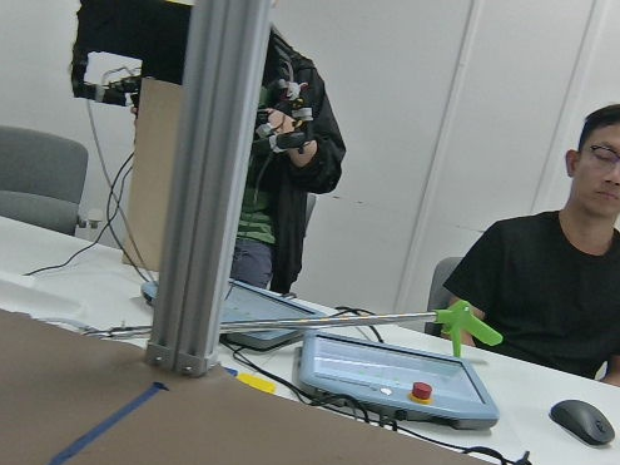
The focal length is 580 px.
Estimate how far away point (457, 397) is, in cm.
87.1
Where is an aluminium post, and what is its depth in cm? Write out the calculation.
Position in the image: (201, 187)
Opposite edges: (172, 179), (244, 190)
Apparent size = √((244 − 172)² + (190 − 179)²) = 73 px
True size ≈ 6.6 cm
Distance = focal length × true size / apparent size = 580 × 6.6 / 73 = 52.4 cm
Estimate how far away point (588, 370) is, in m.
1.414
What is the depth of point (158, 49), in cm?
116.0
